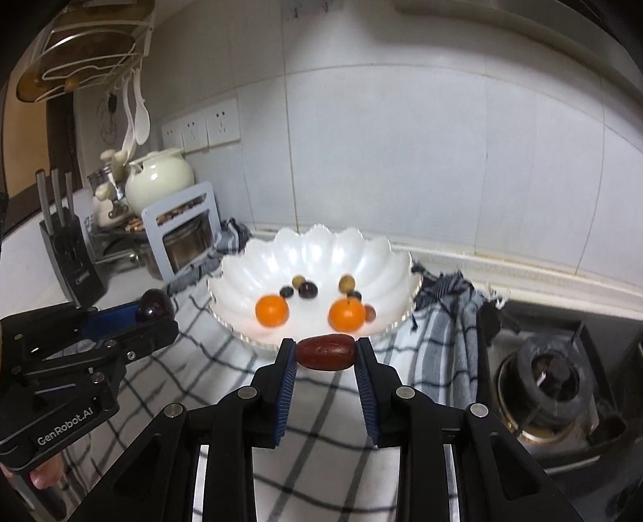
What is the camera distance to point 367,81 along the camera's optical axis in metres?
0.319

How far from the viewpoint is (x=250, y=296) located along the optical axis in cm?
36.5

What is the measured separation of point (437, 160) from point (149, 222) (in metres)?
0.479

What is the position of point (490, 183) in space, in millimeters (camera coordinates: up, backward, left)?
(130, -325, -271)

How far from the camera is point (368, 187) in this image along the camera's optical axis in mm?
412

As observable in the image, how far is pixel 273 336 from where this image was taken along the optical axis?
30.6cm

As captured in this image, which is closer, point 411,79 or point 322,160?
point 411,79

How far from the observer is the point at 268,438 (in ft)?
0.203

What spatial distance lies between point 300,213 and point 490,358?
0.405 meters

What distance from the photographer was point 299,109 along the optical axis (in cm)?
37.8

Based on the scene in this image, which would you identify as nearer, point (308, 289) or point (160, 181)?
point (308, 289)

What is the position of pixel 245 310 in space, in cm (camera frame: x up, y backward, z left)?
(-6.8, -33.7, 10.7)

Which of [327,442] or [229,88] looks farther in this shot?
[229,88]

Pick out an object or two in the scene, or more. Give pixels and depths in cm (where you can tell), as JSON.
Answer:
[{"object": "white scalloped bowl", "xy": [248, 274], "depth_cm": 38.6}, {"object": "gas burner", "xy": [550, 384]}, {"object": "knife block", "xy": [71, 250]}, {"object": "reddish-brown oblong date", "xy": [326, 352], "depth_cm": 11.4}, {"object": "cream teapot", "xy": [158, 182], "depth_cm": 39.2}, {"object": "checked cloth", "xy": [322, 466], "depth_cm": 16.8}]

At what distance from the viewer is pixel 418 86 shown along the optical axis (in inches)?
11.63

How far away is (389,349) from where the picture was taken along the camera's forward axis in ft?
0.916

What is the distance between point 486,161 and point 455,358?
0.984 feet

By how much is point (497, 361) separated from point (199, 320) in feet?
1.392
